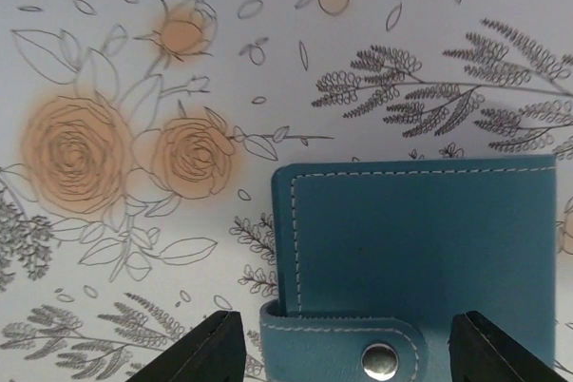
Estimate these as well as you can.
Drag the metal snap horizontally toward the nearest side edge of the frame. Which of its sides is at the back, left or right?
Options: right | left
=> left
If the left and right halves of the photo were swapped, would the metal snap end up in the right half?
Options: yes | no
=> no
